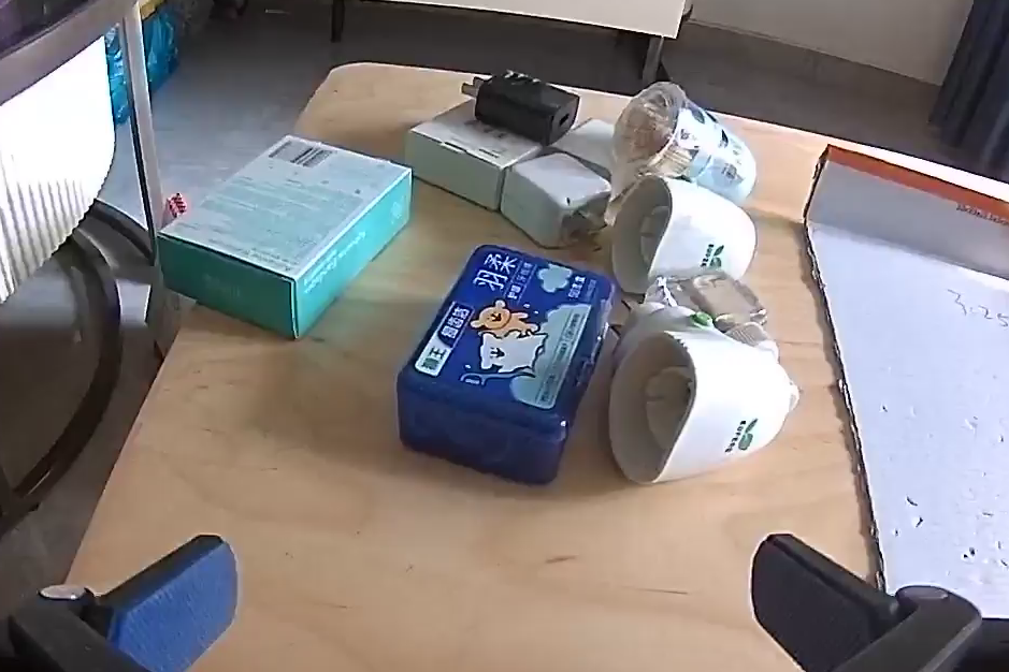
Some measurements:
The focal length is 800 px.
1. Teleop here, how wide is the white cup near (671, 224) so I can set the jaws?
roughly 41 mm
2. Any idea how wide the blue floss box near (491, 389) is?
roughly 57 mm
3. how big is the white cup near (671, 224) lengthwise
roughly 64 mm
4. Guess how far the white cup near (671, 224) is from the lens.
roughly 325 mm
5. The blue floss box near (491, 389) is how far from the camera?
roughly 259 mm
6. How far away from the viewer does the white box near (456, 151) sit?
roughly 387 mm
